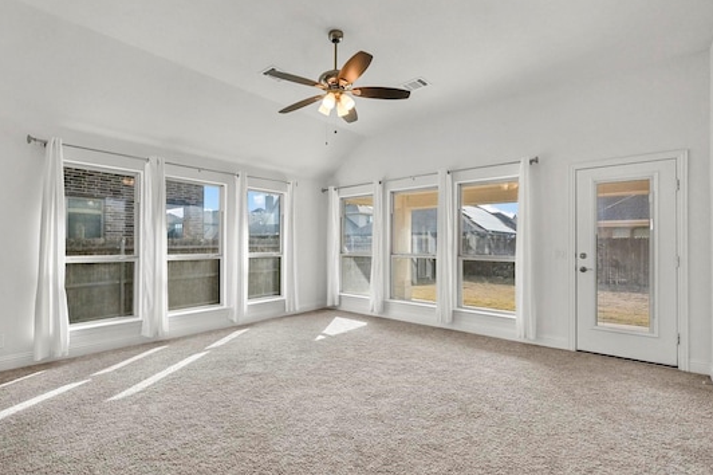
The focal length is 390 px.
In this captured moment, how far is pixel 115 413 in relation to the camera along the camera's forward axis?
2.72 m

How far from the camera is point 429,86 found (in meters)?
4.72

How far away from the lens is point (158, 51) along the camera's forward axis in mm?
3731

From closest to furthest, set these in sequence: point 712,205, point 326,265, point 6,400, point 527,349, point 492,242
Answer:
1. point 6,400
2. point 712,205
3. point 527,349
4. point 492,242
5. point 326,265

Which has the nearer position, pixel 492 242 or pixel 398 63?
pixel 398 63

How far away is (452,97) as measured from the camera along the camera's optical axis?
507 centimetres

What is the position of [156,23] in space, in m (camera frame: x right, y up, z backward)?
(-1.70, 1.80, -3.25)

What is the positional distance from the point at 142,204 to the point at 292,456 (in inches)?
150

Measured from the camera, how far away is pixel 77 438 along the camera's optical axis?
7.75ft

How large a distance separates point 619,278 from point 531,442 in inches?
108

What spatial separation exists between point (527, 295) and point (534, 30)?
9.41 feet

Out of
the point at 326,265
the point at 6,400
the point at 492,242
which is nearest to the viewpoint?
the point at 6,400

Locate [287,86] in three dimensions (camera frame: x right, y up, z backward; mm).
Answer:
(-816, 1757, -4570)

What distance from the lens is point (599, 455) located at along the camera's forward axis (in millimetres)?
2337

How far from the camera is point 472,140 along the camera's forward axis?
18.0 ft

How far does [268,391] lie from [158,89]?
3.39m

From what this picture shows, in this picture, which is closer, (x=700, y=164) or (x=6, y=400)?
(x=6, y=400)

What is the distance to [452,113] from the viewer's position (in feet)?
18.5

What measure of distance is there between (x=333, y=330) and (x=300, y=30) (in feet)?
12.2

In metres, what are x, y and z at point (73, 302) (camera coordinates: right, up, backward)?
(-3.23, -0.74, -4.26)

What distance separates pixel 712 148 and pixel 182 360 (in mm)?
5560

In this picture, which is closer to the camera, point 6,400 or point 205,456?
point 205,456

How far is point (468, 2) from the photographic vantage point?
3116 mm
